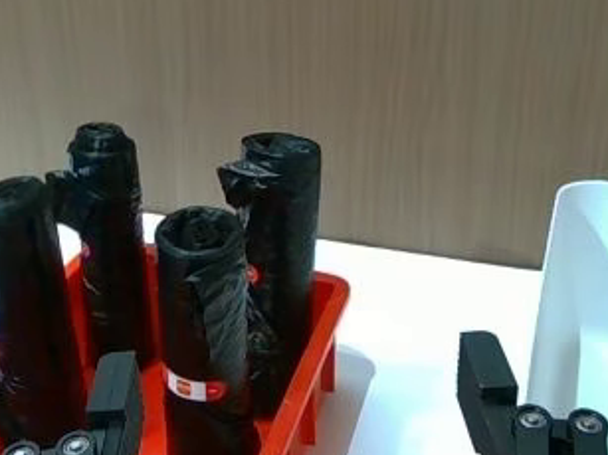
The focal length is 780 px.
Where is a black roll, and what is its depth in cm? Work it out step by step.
Pixel: (212, 438)
Edges: (164, 372), (245, 367)
Span in pixels = √((245 - 164)² + (372 - 367)²) = 81 px
Physical span ≈ 3.7 cm
Distance from the camera = focal length · physical span / span in pixels = 780 · 3.7 / 81 = 35.6 cm
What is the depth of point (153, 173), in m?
0.699
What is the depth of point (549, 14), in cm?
54.9
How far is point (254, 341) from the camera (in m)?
0.448
